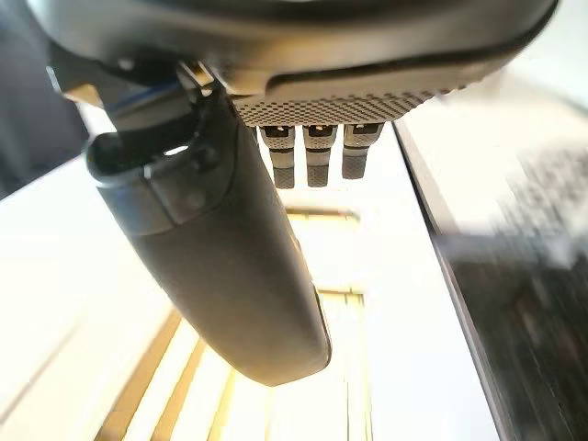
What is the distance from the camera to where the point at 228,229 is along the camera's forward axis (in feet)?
0.180

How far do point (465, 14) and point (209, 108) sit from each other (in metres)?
0.043

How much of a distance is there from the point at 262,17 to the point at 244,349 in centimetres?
7.4

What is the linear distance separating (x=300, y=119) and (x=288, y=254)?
0.046 metres

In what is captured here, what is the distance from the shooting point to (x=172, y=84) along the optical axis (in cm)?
4.7

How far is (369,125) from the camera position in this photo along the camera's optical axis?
0.430ft

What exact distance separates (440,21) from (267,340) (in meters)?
0.077

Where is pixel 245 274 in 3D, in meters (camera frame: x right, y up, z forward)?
(-0.011, -0.010, 0.062)

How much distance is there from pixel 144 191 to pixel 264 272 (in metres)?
0.029

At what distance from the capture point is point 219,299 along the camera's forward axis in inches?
2.52

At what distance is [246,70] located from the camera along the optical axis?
5.1 cm

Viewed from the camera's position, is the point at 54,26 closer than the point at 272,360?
Yes

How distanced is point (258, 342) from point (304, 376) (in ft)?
0.095

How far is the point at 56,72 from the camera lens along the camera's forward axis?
0.146 ft

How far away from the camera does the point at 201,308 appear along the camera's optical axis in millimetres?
65

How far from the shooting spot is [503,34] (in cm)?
4.4

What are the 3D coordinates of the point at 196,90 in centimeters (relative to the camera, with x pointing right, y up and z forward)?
(-1.7, 2.5, 5.0)

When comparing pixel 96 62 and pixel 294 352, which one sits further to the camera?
pixel 294 352

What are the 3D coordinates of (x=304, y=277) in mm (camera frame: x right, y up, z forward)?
(3, -14, 76)

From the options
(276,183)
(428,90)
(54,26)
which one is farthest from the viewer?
(276,183)

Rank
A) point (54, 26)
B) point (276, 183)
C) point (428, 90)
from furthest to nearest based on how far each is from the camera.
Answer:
point (276, 183)
point (428, 90)
point (54, 26)

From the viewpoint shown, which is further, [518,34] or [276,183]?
[276,183]

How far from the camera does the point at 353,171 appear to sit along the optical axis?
0.184m
